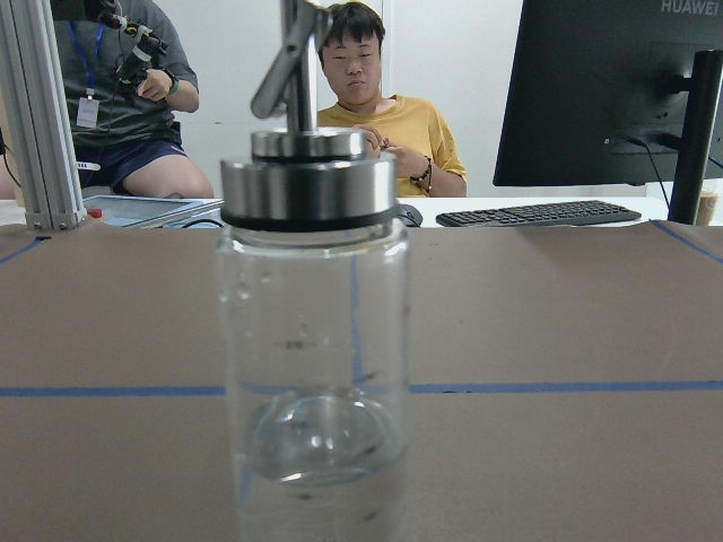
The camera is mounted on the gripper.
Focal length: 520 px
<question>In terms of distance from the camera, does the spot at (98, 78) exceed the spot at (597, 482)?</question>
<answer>yes</answer>
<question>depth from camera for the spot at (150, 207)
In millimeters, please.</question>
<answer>1143mm</answer>
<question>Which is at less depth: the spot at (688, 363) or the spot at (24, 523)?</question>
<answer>the spot at (24, 523)</answer>
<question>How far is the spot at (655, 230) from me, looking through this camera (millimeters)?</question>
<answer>701mm</answer>
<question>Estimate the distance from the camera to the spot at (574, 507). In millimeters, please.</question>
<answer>244mm</answer>
